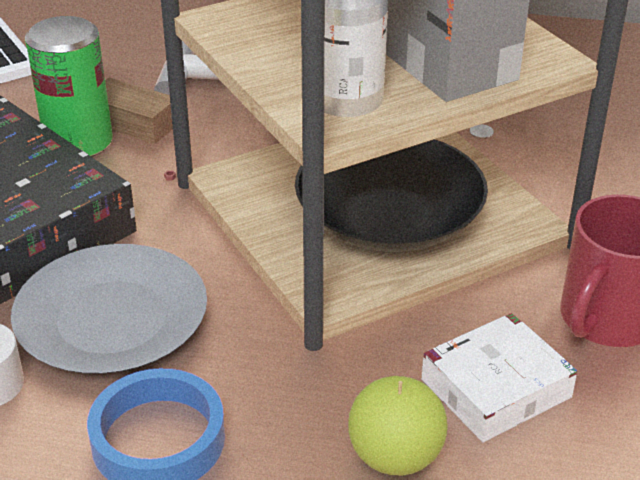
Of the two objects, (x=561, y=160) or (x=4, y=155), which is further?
(x=561, y=160)

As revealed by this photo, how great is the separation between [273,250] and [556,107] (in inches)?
14.90

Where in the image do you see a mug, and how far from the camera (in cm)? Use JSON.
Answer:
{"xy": [605, 272], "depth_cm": 82.0}

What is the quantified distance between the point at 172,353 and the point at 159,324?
0.03m

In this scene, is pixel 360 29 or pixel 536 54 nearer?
pixel 360 29

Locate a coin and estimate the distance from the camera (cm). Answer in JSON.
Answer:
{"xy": [481, 131], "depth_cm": 110.4}

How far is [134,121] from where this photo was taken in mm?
1085

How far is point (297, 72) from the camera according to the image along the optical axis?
2.801 feet

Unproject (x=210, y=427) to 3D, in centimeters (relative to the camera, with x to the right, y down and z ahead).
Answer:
(-7.5, 12.9, 76.8)

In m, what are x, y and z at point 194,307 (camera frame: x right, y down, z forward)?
(-0.099, 0.053, 0.879)

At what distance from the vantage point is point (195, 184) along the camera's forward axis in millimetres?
1011

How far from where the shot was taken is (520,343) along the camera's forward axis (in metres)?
0.83

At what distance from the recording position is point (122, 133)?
43.43 inches

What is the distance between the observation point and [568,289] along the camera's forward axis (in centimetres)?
87.3

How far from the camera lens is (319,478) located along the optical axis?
76.4 cm

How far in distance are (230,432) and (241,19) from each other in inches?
13.52

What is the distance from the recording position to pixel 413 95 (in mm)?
827

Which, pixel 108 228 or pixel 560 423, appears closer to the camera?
pixel 560 423

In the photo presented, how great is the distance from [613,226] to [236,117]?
413 mm
